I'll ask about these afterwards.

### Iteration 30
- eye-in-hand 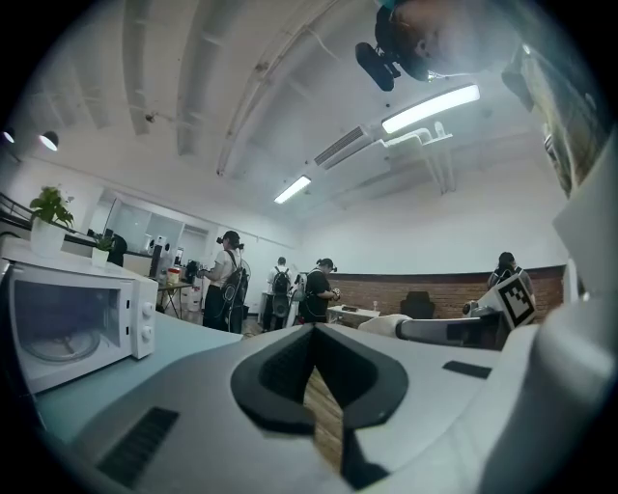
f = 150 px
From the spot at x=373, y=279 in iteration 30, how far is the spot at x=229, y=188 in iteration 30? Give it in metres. 4.04 meters

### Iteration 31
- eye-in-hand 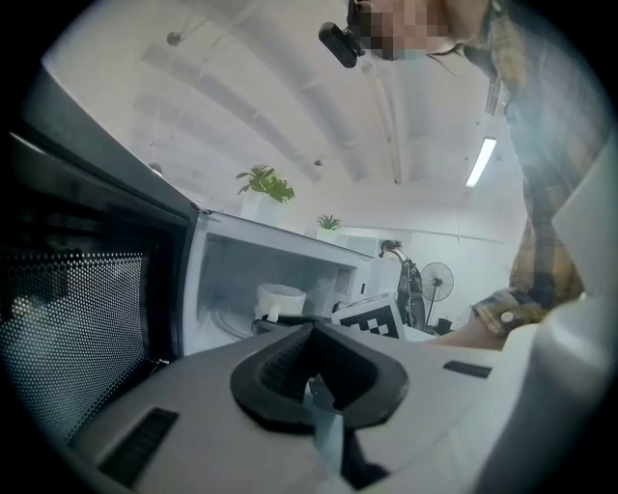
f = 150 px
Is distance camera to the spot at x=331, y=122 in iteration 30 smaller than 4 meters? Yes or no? yes
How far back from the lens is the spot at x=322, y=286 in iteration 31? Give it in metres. 0.39 meters
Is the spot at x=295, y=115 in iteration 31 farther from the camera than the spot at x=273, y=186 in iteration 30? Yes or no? no
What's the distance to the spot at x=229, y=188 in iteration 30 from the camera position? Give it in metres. 3.30 meters
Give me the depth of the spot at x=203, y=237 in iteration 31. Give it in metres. 0.17 meters
